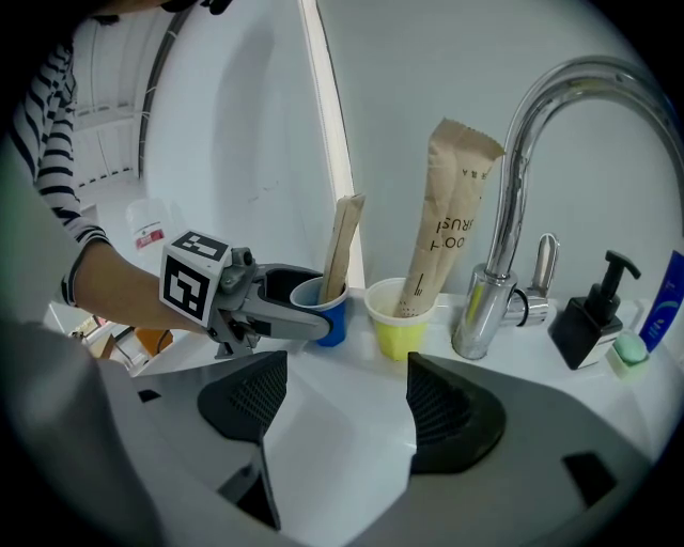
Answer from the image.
Q: Tell me the distance between the camera and the blue cup. Use centimeters. If it isn't there, say 'none'.
A: about 16.9 centimeters
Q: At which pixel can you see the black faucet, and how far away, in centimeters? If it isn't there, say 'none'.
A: none
Q: What's the depth of the chrome faucet at (490, 307) in this frame? Use centimeters. If it isn't there, say 'none'.
A: about 12.7 centimeters
